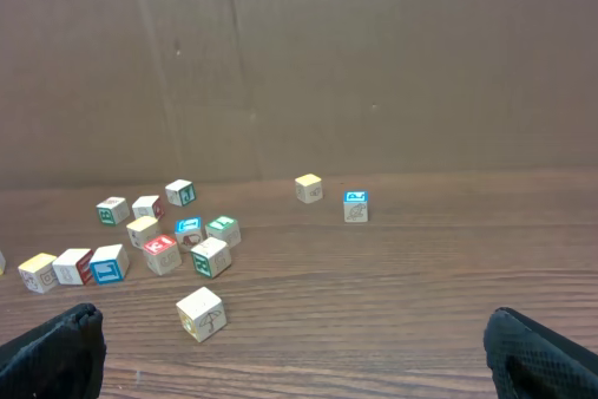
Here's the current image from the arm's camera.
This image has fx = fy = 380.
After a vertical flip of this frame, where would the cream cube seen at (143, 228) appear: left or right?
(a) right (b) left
(b) left

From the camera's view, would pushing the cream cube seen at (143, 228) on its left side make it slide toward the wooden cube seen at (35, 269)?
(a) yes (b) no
(b) no

